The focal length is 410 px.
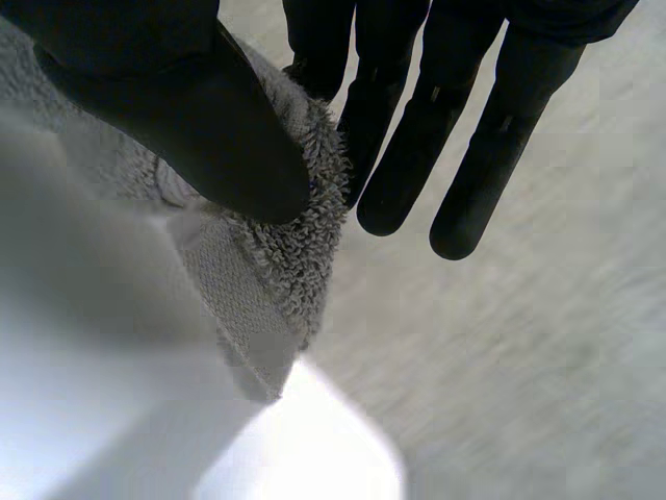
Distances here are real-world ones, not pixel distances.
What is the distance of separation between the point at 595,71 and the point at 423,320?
0.370 m

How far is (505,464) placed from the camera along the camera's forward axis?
0.541 m

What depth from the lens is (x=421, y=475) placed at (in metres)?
0.563

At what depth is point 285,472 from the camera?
36.2cm

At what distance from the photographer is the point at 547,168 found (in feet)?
1.659

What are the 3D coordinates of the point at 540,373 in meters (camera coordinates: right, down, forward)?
(0.272, 0.163, 0.524)

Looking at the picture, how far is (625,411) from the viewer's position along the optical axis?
0.509 m

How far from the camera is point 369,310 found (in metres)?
0.559

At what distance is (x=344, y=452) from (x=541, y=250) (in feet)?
1.125

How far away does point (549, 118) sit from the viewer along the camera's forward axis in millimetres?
501

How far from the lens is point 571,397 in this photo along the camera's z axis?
520 mm

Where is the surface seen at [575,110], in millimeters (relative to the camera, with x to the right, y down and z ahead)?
(300, -165, 495)

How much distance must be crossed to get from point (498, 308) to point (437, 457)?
8.75 inches

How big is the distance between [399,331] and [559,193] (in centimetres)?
26.8

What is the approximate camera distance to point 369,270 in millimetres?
555

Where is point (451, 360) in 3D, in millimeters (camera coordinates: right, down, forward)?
(162, 152, 544)

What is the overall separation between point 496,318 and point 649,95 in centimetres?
32.0

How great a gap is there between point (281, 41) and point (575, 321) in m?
0.530
